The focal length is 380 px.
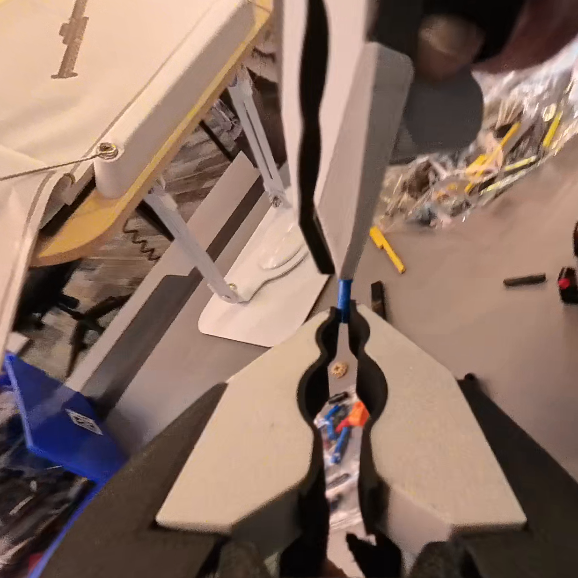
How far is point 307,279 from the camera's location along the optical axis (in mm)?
366

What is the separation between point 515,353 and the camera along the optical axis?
19.6 cm

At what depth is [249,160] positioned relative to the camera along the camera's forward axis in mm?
636

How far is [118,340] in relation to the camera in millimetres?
570

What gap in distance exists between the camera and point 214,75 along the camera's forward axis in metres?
0.325

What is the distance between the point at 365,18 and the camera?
101 mm

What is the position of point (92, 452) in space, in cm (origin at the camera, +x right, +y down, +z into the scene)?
(-16.2, 14.1, 32.6)

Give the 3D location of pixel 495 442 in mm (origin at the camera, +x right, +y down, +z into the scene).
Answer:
(43, 32, 68)

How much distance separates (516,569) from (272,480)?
0.043 metres

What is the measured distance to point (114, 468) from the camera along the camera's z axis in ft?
1.045

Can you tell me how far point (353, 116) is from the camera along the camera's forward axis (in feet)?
0.363

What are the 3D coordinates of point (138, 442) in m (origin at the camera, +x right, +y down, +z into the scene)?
(-0.145, 0.156, 0.377)

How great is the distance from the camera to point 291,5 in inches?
5.89

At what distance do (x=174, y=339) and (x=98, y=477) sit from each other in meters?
0.204
